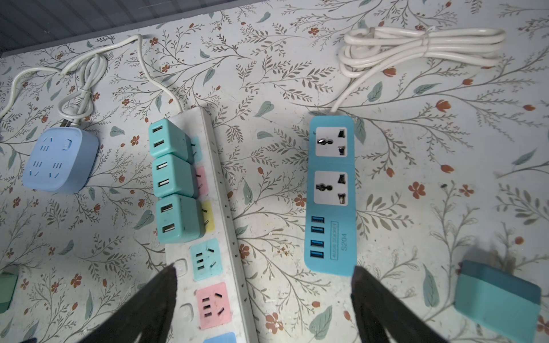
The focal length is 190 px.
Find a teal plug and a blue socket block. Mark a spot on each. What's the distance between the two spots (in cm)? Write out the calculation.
Teal plug: at (174, 174), depth ≈ 19.6 cm
Blue socket block: at (180, 218), depth ≈ 18.1 cm
Offset across the image ≈ 4.0 cm
Depth offset = 19.6 - 18.1 = 1.5 cm
Distance = sqrt(offset across the image^2 + depth offset^2) = sqrt(4.0^2 + 1.5^2) = 4.3 cm
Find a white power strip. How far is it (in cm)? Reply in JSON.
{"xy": [193, 122], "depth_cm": 26.4}
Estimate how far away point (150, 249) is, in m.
0.259
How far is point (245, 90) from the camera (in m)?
0.298
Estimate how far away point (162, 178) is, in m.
0.196
